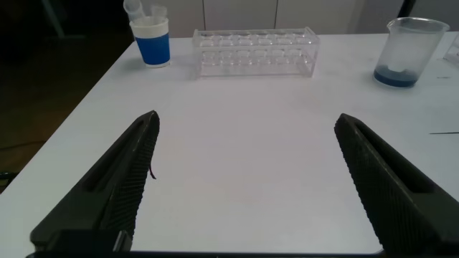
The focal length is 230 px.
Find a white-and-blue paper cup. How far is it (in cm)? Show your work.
Position in the image: (150, 34)
Edges: (137, 42), (168, 41)
Size in the image = sqrt((168 - 137)**2 + (42 - 41)**2) = 31 px
True size ~ 6.5 cm
Depth = focal length * true size / size in the image = 230 * 6.5 / 31 = 48.2 cm
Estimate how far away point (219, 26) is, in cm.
133.7
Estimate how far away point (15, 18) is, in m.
2.48
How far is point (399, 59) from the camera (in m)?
0.40
